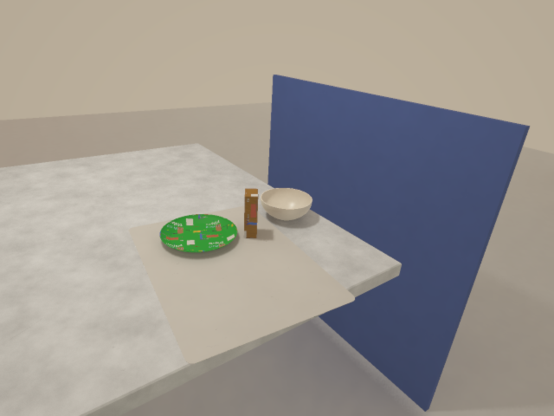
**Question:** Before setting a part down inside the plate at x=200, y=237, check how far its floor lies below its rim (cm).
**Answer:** 1.2

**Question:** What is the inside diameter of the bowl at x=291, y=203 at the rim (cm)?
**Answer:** 11.2

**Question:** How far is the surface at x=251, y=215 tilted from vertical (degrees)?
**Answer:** 0

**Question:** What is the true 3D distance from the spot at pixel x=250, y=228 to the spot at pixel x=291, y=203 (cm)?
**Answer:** 17.1

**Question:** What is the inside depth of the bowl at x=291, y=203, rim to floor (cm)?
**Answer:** 4.2

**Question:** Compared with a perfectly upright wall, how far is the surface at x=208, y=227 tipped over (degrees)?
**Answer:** 89

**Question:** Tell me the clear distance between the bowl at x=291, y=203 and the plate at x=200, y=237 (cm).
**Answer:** 7.8

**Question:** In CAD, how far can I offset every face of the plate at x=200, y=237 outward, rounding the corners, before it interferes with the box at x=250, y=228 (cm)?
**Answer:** 1.3

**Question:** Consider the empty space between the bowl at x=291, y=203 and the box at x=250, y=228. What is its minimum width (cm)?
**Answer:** 3.4

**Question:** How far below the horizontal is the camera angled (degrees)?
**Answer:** 26

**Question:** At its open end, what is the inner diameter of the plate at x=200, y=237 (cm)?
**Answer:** 14.7

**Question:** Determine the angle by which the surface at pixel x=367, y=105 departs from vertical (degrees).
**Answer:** 0

